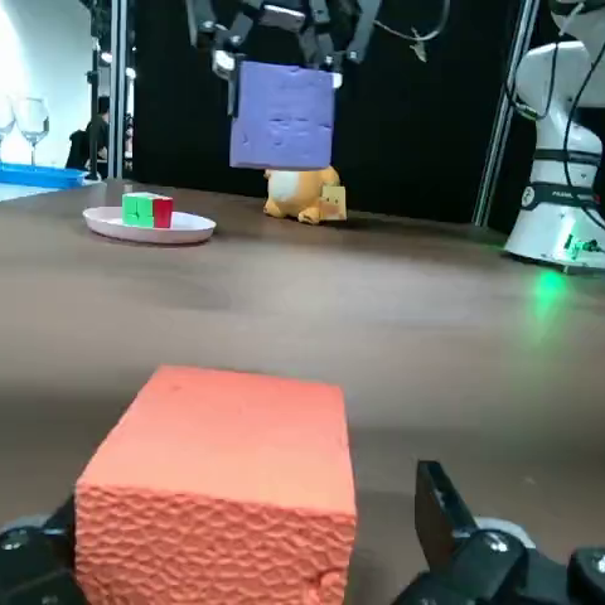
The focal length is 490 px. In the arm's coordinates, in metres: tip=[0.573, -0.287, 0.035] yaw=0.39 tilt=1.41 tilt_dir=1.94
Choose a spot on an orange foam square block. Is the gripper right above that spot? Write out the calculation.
Orange foam square block: at (216, 497)
Spot straight below the gripper: (275, 468)
Error right in the image ≈ -0.012 m
Error up in the image ≈ -0.047 m
Image right, in the arm's axes = (cos(yaw), sin(yaw)) = (cos(0.39), sin(0.39)) = (0.925, 0.380)
Image up, in the arm's axes = (-sin(yaw), cos(yaw)) = (-0.380, 0.925)
Move = error right × image right + error up × image up = -0.012 × (0.925, 0.380) + (-0.047) × (-0.380, 0.925) = (0.007, -0.048) m
Target = tip + move = (0.573, -0.287) + (0.007, -0.048) = (0.580, -0.335) m
Distance to move = √(0.007² + (-0.048)²) = 0.049 m
Lined up (within 0.02 m)? 0.049 ≥ 0.02, so no
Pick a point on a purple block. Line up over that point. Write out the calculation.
Purple block: at (286, 101)
Spot straight below the gripper: (275, 468)
Error right in the image ≈ -0.021 m, after correcting for the viewing angle (in raw pixels, the point is right of the landing spot)
Error up in the image ≈ 0.233 m
Image right, in the arm's axes = (cos(yaw), sin(yaw)) = (cos(0.39), sin(0.39)) = (0.925, 0.380)
Image up, in the arm's axes = (-sin(yaw), cos(yaw)) = (-0.380, 0.925)
Move = error right × image right + error up × image up = -0.021 × (0.925, 0.380) + 0.233 × (-0.380, 0.925) = (-0.108, 0.208) m
Target = tip + move = (0.573, -0.287) + (-0.108, 0.208) = (0.465, -0.079) m
Distance to move = √((-0.108)² + 0.208²) = 0.234 m
Lined up already (within 0.02 m)? 0.234 ≥ 0.02, so no
